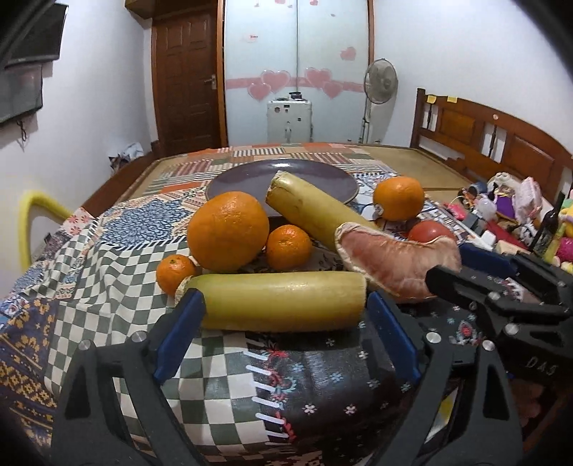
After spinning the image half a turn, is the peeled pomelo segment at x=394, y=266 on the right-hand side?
no
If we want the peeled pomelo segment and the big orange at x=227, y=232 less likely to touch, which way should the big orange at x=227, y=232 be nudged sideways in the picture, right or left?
left
